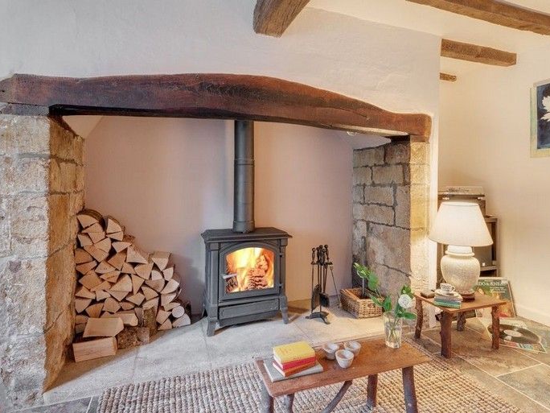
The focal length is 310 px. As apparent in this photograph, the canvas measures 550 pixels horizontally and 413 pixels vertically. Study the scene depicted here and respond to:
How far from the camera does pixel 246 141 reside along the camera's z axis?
275 cm

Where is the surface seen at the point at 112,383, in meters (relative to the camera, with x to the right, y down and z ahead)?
(-0.99, 1.08, 1.95)

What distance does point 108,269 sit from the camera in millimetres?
2468

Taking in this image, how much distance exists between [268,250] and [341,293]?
0.93 meters

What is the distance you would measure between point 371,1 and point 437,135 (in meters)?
1.18

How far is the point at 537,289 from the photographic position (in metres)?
2.74

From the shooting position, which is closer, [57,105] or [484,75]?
[57,105]

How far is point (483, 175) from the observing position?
10.5 ft

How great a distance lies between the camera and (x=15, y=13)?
1.76 meters

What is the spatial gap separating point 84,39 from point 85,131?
87cm

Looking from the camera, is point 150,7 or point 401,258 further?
point 401,258

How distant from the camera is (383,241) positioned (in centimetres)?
290

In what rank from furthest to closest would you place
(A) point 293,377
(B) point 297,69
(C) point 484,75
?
1. (C) point 484,75
2. (B) point 297,69
3. (A) point 293,377

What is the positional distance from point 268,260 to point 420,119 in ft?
5.74

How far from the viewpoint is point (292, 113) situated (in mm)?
2081

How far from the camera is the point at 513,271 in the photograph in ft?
9.67

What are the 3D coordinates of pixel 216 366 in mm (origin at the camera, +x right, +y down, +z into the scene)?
(-387, 1074, 2112)

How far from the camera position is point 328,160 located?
3365 millimetres

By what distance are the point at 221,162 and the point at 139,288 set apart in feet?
4.30

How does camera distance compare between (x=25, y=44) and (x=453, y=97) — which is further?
(x=453, y=97)

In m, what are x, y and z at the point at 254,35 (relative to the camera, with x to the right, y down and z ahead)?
(-0.13, -1.13, 2.06)

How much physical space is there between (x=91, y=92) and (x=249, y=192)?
1.35m

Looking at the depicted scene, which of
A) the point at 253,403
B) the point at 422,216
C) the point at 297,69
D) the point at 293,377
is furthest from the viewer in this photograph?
the point at 422,216
